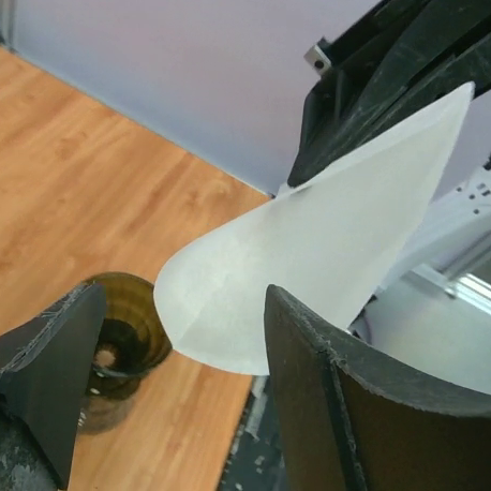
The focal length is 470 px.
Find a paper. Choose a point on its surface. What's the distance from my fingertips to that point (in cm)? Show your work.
Where the fingertips would meet: at (178, 292), depth ≈ 14.9 cm
Paper: at (315, 243), depth ≈ 17.3 cm
Forward = object depth − fingertip depth = 17.3 − 14.9 = 2.4 cm
Right of the fingertips ≈ 5.1 cm
Down from the fingertips ≈ -1.5 cm
Straight-line distance = √(forward² + right² + down²) = √(2.4² + 5.1² + (-1.5)²) = 5.8 cm
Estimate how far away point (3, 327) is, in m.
0.56
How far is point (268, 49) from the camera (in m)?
0.79
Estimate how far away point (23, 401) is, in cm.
7.9
